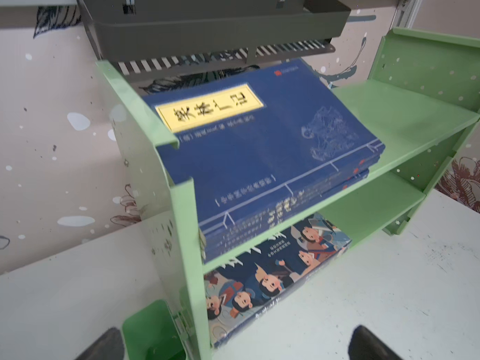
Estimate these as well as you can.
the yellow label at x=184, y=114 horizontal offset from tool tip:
3.8 cm left
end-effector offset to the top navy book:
2.8 cm right, then 5.0 cm up, then 13.8 cm forward
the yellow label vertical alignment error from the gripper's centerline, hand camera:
6.2 cm up
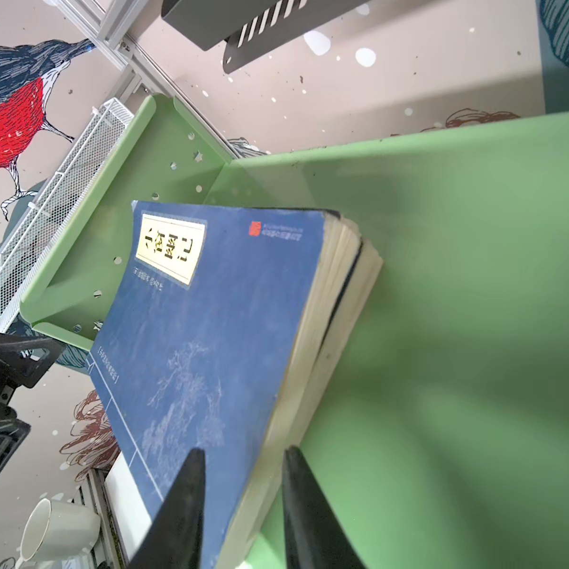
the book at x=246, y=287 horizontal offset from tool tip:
0.3 cm right
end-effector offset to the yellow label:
4.2 cm left, then 1.8 cm up, then 12.2 cm forward
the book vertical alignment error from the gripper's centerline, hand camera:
2.5 cm up
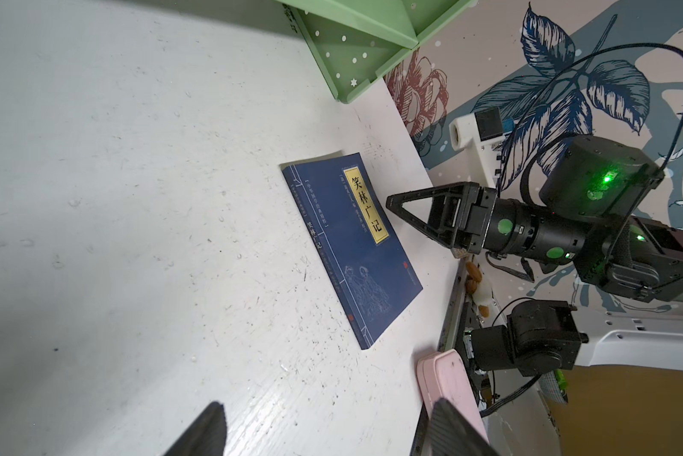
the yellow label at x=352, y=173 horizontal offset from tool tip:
3.7 cm right
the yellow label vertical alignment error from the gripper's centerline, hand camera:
0.3 cm up
